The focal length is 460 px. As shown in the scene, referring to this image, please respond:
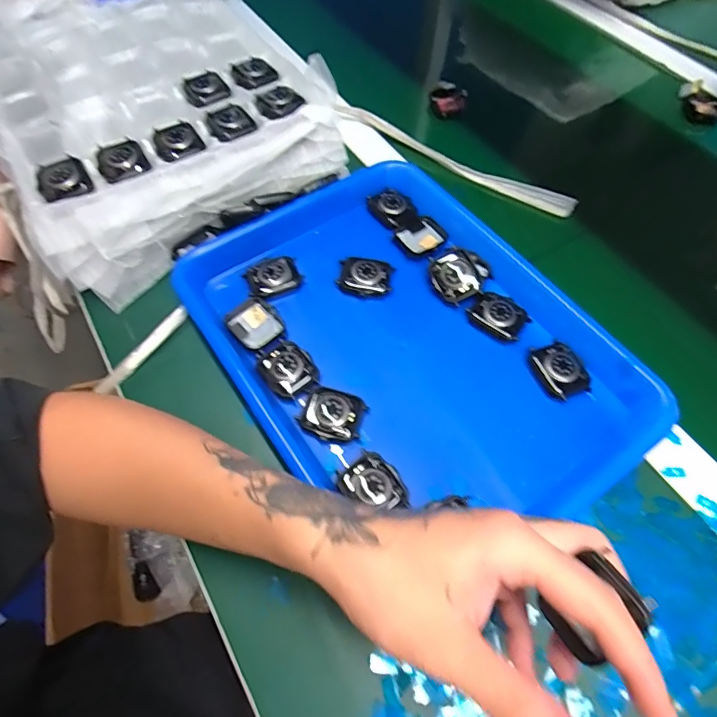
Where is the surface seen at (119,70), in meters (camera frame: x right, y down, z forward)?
(-0.228, -0.275, 0.436)

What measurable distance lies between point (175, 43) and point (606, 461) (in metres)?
0.525

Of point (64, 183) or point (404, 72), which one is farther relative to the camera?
point (404, 72)

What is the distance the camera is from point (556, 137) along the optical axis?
228.4 centimetres

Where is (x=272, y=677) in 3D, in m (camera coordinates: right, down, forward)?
(-0.050, 0.186, 0.266)

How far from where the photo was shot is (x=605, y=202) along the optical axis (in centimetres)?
245.0

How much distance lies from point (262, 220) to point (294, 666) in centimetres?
33.3

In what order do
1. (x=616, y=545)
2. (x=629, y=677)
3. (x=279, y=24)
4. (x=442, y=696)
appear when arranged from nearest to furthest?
(x=629, y=677), (x=442, y=696), (x=616, y=545), (x=279, y=24)

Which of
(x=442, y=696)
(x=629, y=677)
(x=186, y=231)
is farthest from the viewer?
(x=186, y=231)

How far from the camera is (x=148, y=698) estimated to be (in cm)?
35.6

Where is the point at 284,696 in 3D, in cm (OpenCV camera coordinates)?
(-4.3, 19.4, 26.2)

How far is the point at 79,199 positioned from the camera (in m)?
0.358

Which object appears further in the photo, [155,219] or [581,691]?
[155,219]

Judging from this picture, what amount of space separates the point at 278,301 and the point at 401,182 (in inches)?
6.72

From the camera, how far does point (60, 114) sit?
40.9 centimetres

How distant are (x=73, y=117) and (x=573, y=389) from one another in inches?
19.13

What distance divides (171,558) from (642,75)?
1.231 meters

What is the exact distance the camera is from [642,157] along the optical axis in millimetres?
2278

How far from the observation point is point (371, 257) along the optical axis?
1.301 ft

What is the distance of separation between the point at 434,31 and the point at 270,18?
0.317 meters

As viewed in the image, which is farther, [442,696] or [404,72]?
[404,72]

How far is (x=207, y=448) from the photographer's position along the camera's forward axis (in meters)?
0.252

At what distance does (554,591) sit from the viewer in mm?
177
